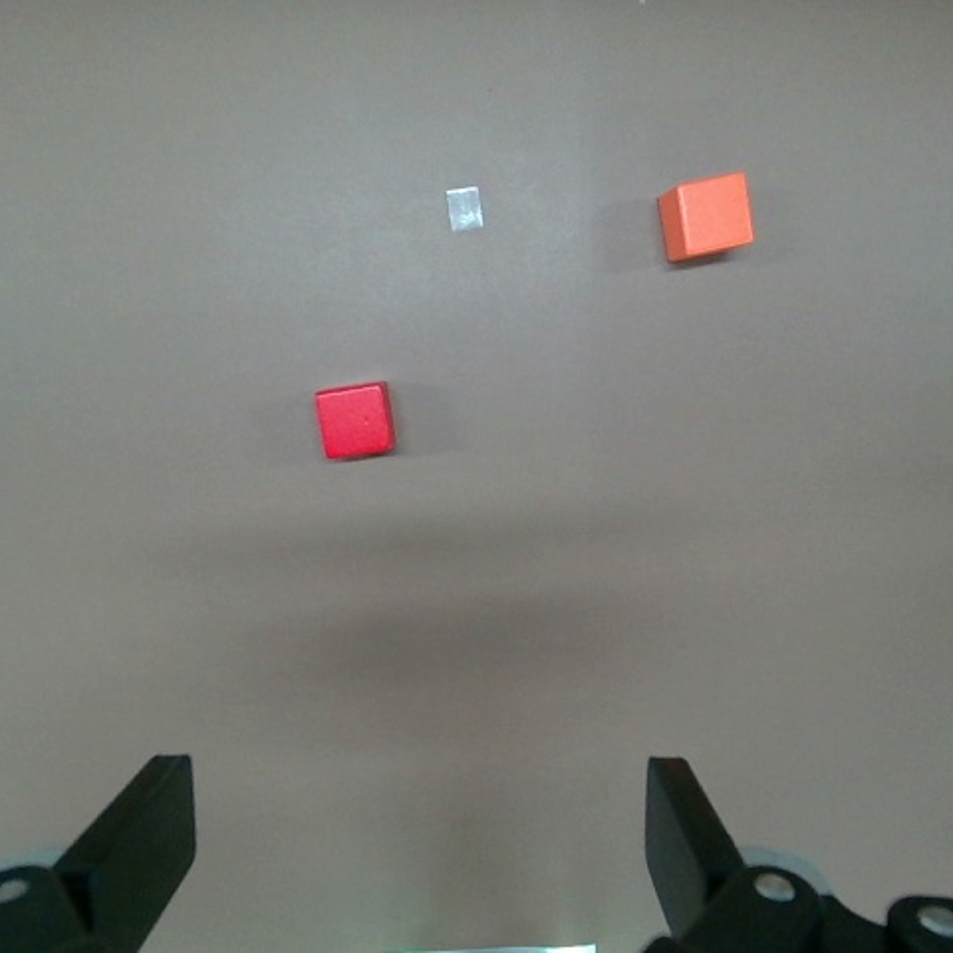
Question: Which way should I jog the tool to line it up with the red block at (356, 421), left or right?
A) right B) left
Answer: B) left

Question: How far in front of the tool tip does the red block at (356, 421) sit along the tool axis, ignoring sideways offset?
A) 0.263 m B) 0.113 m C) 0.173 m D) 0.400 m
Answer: D) 0.400 m

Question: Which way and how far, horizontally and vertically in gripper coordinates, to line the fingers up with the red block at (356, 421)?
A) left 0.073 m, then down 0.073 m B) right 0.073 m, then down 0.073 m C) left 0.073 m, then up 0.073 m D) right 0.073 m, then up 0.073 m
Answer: C) left 0.073 m, then up 0.073 m

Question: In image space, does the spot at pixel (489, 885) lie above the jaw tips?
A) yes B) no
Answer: B) no

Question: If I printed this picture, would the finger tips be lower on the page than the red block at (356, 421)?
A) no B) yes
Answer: B) yes

